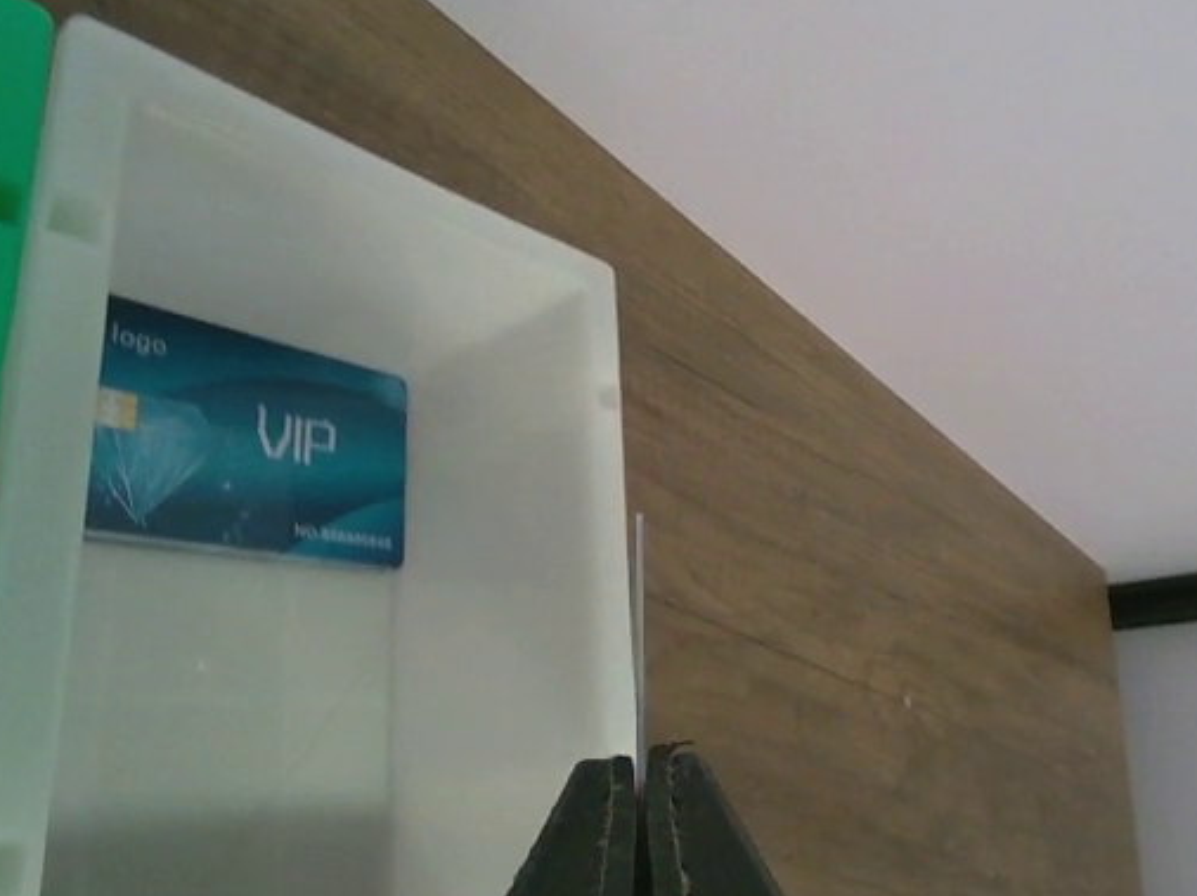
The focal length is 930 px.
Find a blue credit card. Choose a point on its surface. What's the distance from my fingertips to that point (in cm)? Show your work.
Where the fingertips would meet: at (642, 811), depth ≈ 9.5 cm
Blue credit card: at (240, 443), depth ≈ 21.9 cm
Ahead = object depth - fingertip depth = 21.9 - 9.5 = 12.4 cm
Right of the fingertips ≈ -9.5 cm
Down from the fingertips ≈ -4.2 cm
Total distance = √(ahead² + right² + down²) = √(12.4² + (-9.5)² + (-4.2)²) = 16.2 cm
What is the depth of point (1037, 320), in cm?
44.3
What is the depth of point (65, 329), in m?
0.13
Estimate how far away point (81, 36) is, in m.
0.14
